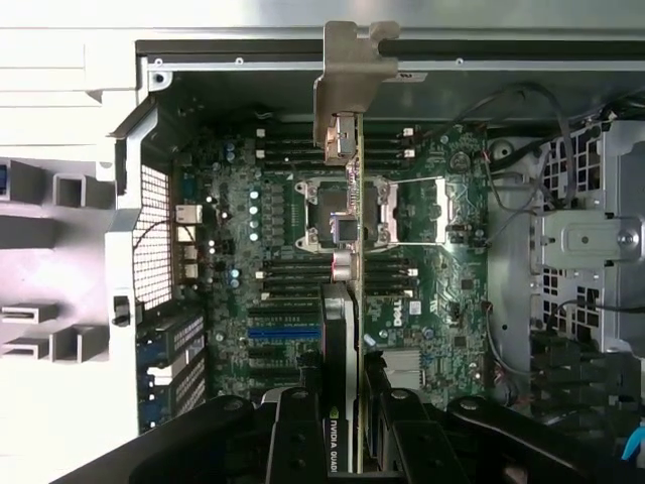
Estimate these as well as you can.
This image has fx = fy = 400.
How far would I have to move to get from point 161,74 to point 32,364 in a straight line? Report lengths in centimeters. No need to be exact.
Estimated: 35cm.

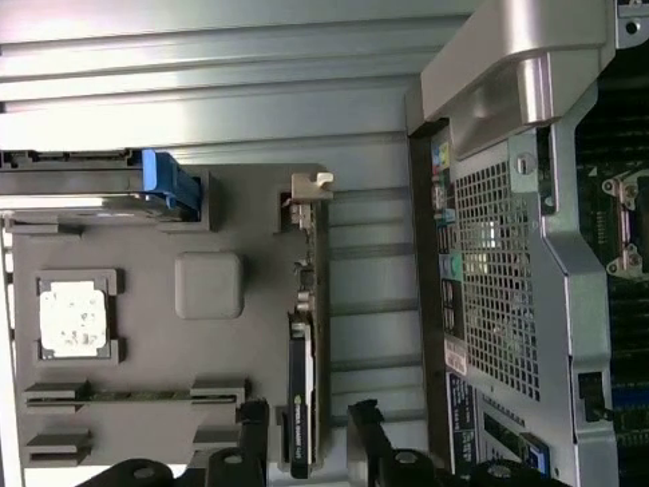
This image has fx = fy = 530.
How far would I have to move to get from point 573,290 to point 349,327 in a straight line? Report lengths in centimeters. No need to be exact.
Estimated: 19cm.

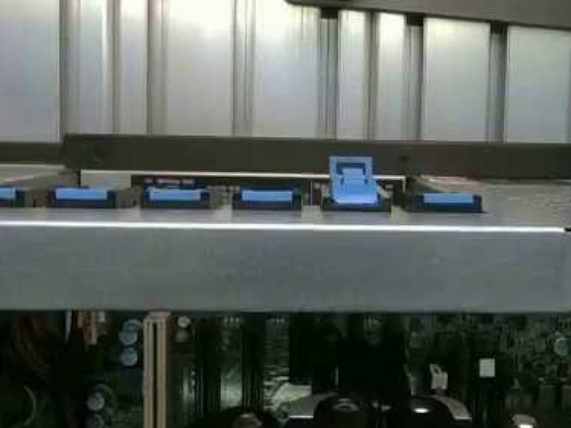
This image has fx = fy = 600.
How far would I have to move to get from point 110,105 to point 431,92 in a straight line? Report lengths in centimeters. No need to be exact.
Estimated: 15cm.

